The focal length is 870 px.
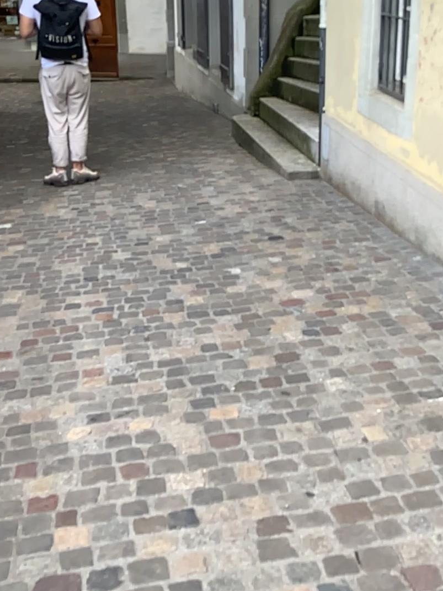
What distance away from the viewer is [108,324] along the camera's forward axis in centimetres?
392

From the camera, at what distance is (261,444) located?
2.83m

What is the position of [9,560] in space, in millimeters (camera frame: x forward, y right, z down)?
(2368, -549, 686)

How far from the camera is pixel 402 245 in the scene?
475cm

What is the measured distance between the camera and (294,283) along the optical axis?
4269 millimetres

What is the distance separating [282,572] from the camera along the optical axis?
221 centimetres

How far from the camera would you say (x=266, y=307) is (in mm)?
3982

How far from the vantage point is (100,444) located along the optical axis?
2.92 meters

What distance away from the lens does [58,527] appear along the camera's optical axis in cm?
249

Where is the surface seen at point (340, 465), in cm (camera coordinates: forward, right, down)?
(267, 36, 51)

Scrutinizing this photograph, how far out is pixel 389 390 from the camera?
3.13 meters
